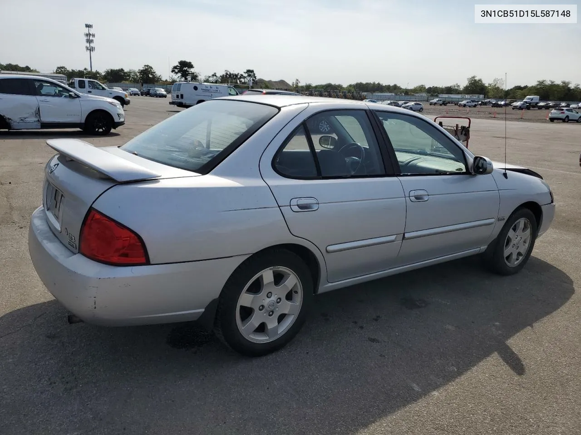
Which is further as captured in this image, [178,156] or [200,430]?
[178,156]

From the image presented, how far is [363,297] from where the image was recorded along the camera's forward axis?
3912mm

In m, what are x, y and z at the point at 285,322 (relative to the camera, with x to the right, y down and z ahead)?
(-0.03, 0.69, 3.01)

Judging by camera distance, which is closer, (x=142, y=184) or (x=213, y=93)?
(x=142, y=184)

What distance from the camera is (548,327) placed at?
352 centimetres

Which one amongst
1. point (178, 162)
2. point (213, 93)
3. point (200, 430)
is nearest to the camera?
point (200, 430)

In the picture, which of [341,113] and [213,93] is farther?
[213,93]

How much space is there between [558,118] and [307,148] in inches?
1852

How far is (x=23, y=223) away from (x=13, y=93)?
9.27 m

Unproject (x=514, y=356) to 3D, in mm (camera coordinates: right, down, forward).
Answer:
(1512, 937, 3092)

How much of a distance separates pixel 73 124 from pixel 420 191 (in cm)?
1283

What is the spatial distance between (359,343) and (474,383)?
758mm

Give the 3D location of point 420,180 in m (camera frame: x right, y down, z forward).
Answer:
(1.00, -0.29, 3.54)

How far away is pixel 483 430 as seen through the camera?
2393mm

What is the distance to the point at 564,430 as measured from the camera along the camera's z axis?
7.93 ft

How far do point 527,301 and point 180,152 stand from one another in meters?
3.14

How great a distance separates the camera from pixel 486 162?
3857 millimetres

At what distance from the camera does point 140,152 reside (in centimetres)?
321

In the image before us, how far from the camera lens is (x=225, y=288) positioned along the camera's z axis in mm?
2637

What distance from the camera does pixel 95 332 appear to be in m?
3.08

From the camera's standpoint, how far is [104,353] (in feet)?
9.35

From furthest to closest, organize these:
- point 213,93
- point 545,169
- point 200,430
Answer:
point 213,93 > point 545,169 > point 200,430

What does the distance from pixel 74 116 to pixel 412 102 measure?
202 feet
